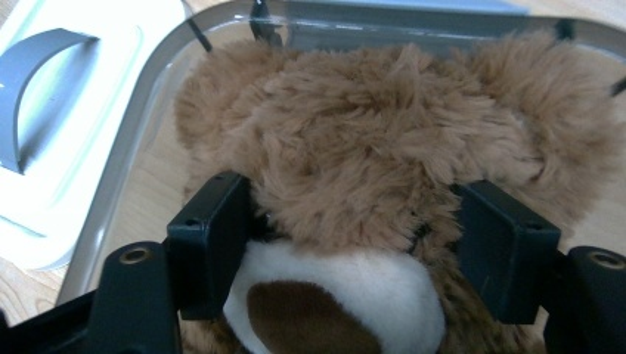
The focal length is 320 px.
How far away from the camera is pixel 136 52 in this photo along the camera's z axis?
0.27 m

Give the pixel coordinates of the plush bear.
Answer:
[383, 148]

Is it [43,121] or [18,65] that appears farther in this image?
[43,121]

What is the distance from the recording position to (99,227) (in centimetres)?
23.5

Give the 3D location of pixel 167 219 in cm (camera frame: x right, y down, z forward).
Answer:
(-10.5, 3.1, 23.1)

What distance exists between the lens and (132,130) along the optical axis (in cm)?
25.0

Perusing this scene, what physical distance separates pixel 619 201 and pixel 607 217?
1.3 cm

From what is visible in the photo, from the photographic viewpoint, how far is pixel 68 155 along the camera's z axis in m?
0.25

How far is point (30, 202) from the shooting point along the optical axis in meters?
0.25

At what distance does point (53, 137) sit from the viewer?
10.23 inches

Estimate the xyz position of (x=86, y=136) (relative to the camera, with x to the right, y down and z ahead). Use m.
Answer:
(-0.182, -0.032, 0.256)

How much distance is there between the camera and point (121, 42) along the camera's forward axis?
0.28 metres

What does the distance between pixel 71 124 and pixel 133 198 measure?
0.295 feet

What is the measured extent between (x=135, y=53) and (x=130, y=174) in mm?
107

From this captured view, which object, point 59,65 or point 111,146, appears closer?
point 111,146

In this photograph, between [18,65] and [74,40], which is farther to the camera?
[74,40]

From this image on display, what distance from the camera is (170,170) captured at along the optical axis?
0.787ft

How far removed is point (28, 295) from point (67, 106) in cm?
14.9
